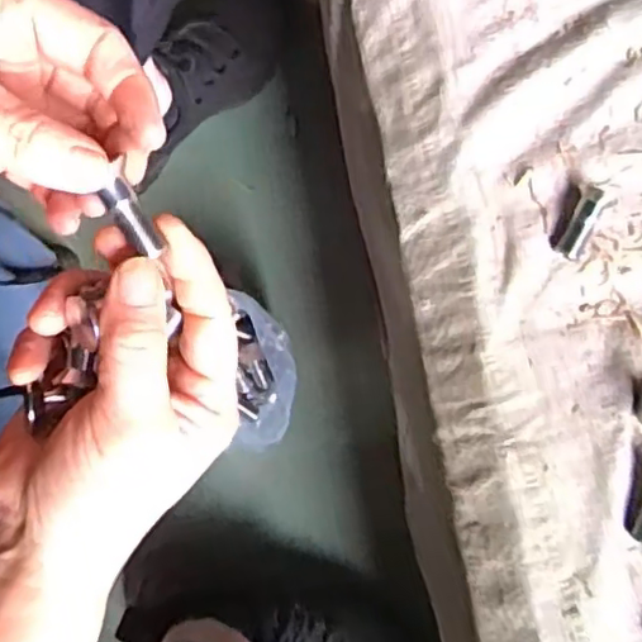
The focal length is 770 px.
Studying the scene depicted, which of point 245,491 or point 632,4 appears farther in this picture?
point 245,491

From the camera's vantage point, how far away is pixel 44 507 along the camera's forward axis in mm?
242

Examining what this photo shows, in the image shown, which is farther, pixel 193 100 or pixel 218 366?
pixel 193 100

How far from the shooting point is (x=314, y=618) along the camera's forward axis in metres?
0.595

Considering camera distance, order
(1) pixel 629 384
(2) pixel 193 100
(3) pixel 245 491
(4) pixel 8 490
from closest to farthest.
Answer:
(4) pixel 8 490 → (1) pixel 629 384 → (2) pixel 193 100 → (3) pixel 245 491

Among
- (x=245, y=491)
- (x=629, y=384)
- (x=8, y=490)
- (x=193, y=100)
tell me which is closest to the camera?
(x=8, y=490)

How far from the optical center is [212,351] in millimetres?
266

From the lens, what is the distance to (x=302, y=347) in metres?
0.715

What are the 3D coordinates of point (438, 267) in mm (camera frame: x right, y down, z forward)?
(58, -27, 390)

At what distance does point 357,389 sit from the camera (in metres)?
0.704

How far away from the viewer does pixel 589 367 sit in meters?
0.386

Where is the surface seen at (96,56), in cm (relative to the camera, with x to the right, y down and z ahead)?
(-7.2, -8.5, 23.6)

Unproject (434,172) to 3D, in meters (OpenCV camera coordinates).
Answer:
(0.056, -0.074, 0.384)

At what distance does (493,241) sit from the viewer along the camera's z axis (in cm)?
37.9

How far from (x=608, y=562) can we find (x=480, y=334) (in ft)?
0.386

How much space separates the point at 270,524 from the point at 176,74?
37.9 centimetres

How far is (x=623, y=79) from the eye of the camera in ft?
1.292

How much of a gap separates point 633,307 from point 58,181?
0.950 feet

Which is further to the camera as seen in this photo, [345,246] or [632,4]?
[345,246]

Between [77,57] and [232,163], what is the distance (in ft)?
1.582

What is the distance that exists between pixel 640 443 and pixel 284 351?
25.3 centimetres

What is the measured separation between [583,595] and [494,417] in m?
0.087

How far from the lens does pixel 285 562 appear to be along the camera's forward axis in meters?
0.639
